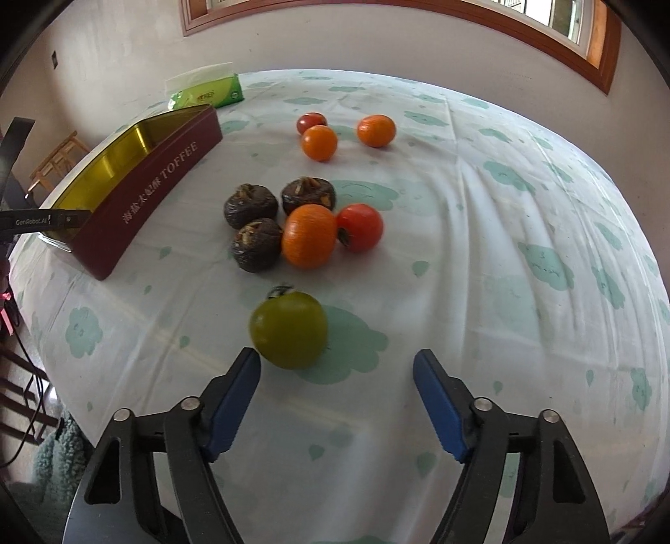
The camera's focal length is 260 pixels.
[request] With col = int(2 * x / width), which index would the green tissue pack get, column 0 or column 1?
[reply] column 0
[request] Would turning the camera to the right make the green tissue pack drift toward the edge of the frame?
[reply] yes
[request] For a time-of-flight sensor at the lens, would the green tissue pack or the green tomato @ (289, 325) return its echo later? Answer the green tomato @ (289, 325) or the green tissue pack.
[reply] the green tissue pack
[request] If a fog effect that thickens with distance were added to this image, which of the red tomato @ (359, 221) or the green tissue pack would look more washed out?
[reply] the green tissue pack
